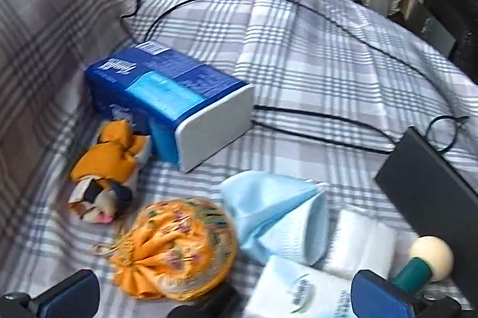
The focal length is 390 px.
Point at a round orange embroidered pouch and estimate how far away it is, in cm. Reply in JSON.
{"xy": [178, 248], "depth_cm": 24.7}
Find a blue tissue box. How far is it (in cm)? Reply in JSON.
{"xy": [165, 94], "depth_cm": 33.7}
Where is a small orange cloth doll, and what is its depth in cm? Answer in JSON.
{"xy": [106, 173], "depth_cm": 29.7}
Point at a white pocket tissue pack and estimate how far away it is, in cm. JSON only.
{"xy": [302, 314], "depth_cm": 23.0}
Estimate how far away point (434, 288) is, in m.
0.271
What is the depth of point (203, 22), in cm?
54.4
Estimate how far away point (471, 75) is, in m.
0.874
